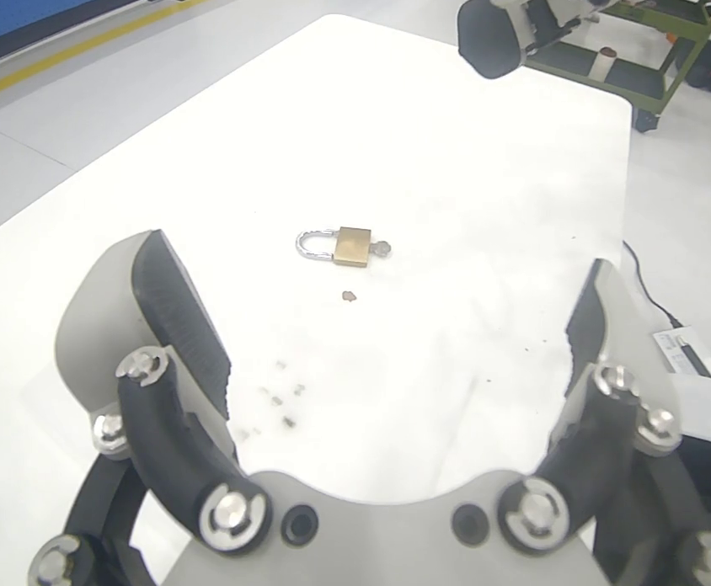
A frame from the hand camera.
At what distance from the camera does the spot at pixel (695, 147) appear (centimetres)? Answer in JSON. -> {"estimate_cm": 154.1}
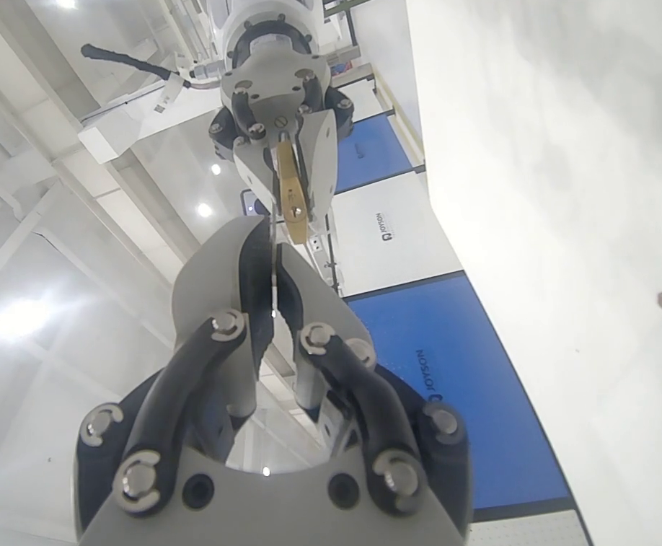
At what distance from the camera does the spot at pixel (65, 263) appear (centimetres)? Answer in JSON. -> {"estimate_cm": 327.6}
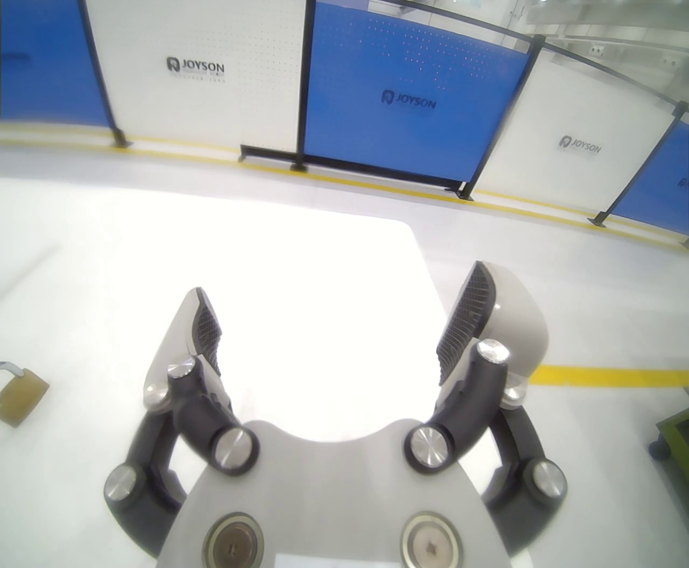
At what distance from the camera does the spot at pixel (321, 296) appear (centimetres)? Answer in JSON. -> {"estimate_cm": 37.1}
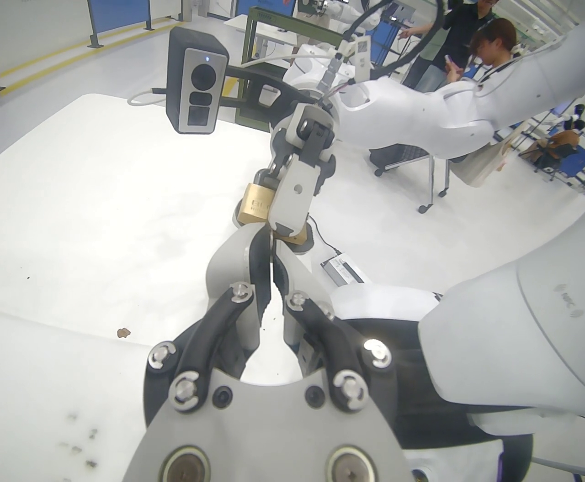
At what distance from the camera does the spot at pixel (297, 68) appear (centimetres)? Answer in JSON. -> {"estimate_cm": 24.6}
